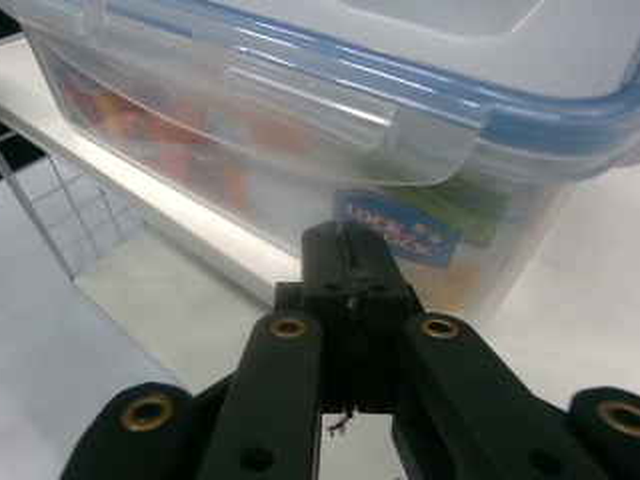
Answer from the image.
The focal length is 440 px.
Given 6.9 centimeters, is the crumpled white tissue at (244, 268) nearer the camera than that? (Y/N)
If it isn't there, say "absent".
absent
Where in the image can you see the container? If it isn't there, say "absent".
(293, 151)
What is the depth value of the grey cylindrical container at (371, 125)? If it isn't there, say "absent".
absent
